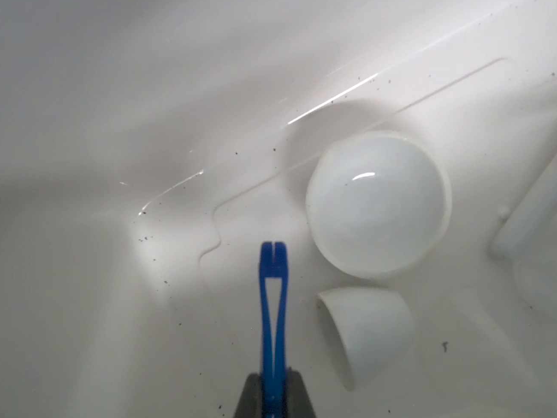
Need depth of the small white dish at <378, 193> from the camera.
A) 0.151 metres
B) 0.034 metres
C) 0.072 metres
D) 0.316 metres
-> A) 0.151 metres
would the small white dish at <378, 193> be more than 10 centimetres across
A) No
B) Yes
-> A) No
